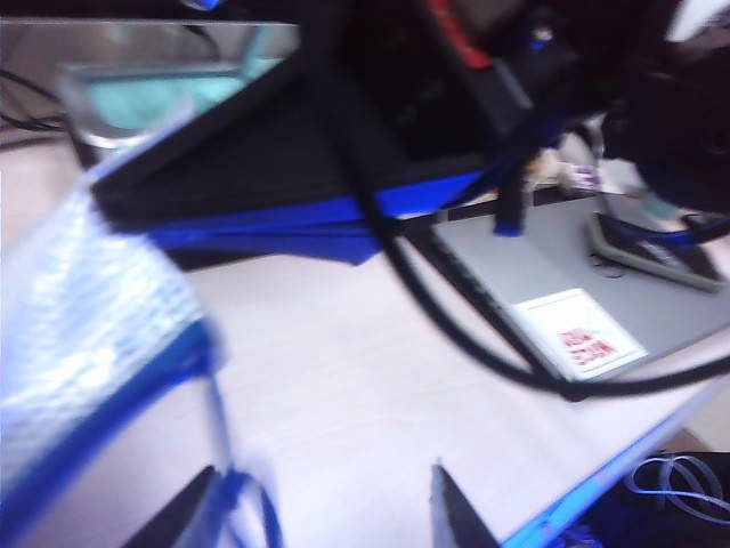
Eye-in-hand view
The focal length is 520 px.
- Does the point at column 89, row 48 or the point at column 598, row 98 sit farther from the camera?
- The point at column 89, row 48
- What's the length of the vector from the point at column 598, row 98 to the point at column 454, row 104? Round it.
- 9 cm
- does the point at column 454, row 104 sit further than 4.8 cm away from the lens
- Yes
- How far into the scene is the point at column 295, row 474, counting from the camera? Round it.
- 35 cm
